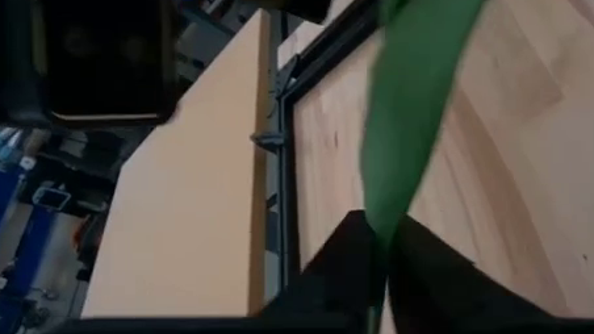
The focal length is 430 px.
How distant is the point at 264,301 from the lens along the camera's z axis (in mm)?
579

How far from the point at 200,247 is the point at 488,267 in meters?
0.551

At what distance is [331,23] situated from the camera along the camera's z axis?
26.51 inches

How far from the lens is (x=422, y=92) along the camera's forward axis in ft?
0.277

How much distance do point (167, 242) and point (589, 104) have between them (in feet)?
2.626

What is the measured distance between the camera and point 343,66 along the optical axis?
623 millimetres

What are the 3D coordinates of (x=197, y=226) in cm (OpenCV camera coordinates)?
(-17.9, 11.0, 81.1)

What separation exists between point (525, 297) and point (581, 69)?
0.187 metres

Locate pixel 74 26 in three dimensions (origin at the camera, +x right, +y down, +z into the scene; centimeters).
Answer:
(-6.1, -3.9, 12.5)

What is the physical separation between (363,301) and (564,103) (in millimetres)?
334

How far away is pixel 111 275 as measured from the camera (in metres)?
1.143

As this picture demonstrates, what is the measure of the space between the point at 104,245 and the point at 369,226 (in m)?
1.364

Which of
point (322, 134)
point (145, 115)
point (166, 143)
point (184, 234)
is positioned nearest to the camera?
point (145, 115)

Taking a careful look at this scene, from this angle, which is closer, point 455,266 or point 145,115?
point 455,266

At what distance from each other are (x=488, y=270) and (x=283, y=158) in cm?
37.1

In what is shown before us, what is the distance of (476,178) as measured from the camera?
1.189 ft

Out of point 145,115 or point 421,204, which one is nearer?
point 145,115

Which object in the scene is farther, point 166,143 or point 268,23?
point 166,143

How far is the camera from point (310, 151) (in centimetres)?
60.9

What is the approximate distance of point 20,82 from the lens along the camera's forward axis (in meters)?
0.117

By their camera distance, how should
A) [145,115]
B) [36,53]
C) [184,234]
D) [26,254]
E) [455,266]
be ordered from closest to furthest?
[455,266] < [36,53] < [145,115] < [184,234] < [26,254]

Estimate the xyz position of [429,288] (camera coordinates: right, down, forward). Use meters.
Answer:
(0.023, 0.021, 0.072)

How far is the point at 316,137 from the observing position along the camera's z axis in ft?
2.009
